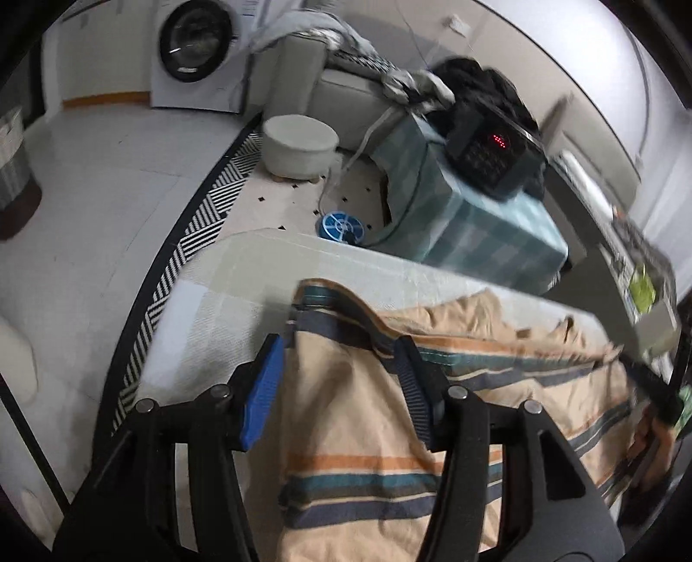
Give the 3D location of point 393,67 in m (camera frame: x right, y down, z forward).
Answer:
(0.294, -1.130, 1.117)

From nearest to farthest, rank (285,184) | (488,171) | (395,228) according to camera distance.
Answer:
1. (488,171)
2. (395,228)
3. (285,184)

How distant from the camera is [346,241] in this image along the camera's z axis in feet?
3.119

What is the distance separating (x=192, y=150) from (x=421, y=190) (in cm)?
106.7

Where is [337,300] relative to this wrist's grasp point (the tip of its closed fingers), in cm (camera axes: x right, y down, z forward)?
(-0.2, -1.6, 5.1)

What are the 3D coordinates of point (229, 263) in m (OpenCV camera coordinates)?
(-0.092, -0.009, 0.210)

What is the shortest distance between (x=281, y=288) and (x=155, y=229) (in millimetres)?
831

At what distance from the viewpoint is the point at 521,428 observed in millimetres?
52

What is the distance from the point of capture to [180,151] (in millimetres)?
1029

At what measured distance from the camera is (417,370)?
87mm

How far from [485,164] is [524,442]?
0.784 metres

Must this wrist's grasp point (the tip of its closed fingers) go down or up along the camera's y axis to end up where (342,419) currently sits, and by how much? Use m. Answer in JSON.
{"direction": "down", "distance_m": 0.050}

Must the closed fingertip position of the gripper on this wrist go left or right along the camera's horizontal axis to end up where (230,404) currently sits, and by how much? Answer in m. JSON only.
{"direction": "left", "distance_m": 0.032}

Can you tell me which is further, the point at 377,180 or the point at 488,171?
the point at 377,180

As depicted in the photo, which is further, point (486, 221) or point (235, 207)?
point (235, 207)

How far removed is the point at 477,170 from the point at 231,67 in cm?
140.3

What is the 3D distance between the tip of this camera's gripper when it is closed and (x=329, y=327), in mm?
45

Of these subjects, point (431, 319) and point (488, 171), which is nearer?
point (431, 319)

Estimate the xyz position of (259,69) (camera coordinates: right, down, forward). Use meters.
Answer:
(-0.443, -1.121, 1.093)

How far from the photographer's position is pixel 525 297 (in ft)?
1.031

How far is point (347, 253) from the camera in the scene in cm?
25.7

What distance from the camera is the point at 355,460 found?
0.416 feet

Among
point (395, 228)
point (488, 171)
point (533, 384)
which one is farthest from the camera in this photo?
point (395, 228)

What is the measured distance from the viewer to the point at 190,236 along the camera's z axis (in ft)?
2.585

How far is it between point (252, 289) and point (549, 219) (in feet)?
3.909

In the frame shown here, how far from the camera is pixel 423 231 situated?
29.17 inches

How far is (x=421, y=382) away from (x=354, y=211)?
1053 millimetres
